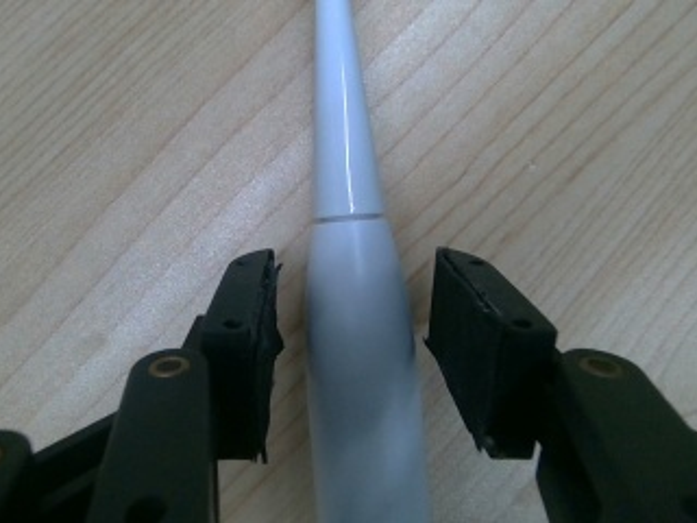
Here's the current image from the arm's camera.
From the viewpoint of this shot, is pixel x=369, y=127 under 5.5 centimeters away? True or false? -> False
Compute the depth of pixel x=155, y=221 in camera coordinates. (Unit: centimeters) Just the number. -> 11.3
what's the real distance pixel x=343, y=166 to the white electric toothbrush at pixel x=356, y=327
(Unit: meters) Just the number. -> 0.034
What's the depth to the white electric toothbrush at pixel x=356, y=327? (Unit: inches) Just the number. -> 3.8
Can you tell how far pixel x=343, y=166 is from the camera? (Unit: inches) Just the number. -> 3.9
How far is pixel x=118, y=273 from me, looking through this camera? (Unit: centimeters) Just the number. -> 11.3
